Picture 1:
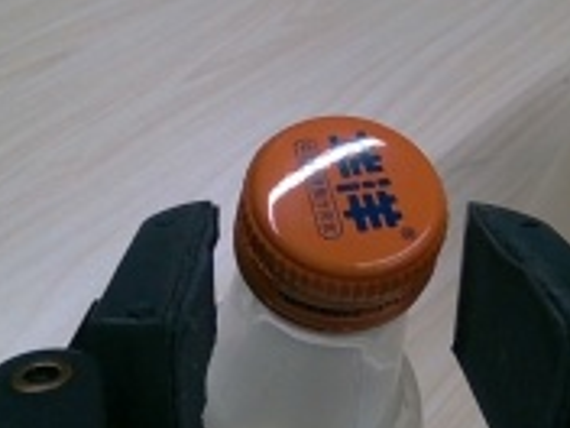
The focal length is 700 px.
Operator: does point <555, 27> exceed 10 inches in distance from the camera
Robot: Yes
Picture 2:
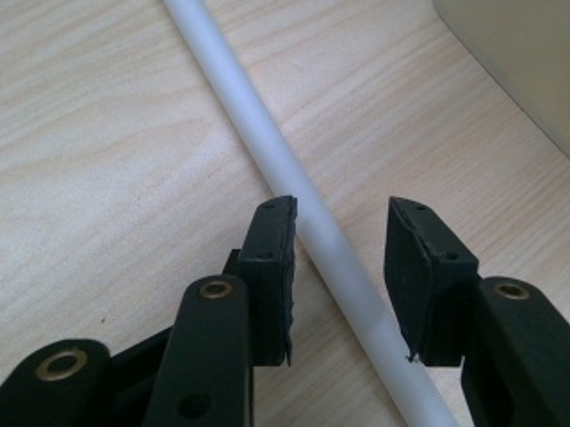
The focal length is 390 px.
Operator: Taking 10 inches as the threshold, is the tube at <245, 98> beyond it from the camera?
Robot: No
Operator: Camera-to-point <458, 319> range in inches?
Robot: Approx. 2.9 inches
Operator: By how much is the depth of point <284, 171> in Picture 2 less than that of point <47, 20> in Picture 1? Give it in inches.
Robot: 10.6 inches
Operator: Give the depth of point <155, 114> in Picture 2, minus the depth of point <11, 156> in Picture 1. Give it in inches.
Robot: -8.1 inches
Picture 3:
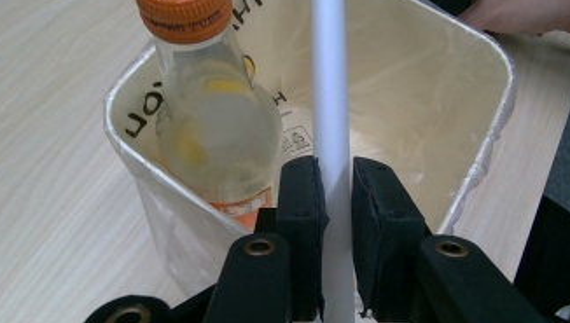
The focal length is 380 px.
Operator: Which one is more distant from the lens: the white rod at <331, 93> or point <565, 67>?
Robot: Point <565, 67>
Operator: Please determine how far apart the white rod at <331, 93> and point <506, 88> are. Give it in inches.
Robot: Approx. 4.7 inches
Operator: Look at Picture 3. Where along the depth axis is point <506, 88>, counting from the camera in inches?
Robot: Approx. 7.2 inches
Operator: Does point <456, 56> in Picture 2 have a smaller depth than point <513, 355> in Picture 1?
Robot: No
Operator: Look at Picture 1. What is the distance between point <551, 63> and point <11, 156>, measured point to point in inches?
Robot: Approx. 11.9 inches
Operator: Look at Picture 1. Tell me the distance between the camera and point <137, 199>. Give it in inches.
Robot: Approx. 13.1 inches
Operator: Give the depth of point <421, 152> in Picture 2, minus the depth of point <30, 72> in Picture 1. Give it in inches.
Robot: -9.3 inches
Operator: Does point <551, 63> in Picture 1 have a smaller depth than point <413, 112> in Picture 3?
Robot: No
